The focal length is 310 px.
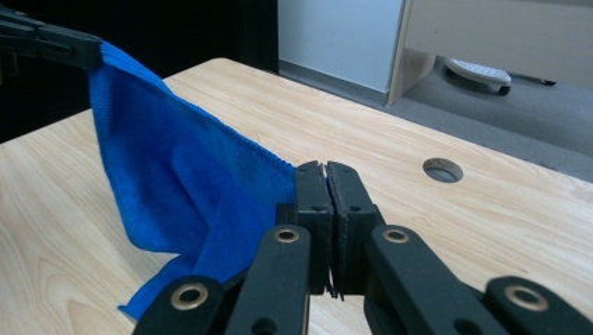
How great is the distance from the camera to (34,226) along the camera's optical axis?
0.344 metres

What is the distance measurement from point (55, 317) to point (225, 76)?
491 millimetres

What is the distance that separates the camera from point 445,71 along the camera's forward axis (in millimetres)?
1939

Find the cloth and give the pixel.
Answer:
(174, 183)

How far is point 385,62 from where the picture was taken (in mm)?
1528

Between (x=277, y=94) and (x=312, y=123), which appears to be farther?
(x=277, y=94)

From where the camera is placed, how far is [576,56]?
109.3 centimetres

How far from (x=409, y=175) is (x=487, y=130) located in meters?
1.322

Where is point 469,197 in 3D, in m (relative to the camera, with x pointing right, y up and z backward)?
(0.206, -0.036, -0.359)

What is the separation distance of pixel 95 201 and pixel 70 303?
133mm

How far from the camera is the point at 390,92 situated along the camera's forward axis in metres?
1.603

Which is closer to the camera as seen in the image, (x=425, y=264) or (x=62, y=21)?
(x=425, y=264)

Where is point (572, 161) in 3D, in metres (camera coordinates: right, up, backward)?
(1.166, 0.025, -1.272)

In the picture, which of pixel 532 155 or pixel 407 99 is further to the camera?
pixel 407 99

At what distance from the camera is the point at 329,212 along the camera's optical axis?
0.078 metres

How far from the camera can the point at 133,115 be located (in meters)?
0.253

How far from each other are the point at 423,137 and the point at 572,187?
0.602 ft

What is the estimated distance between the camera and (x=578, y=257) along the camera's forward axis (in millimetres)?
296
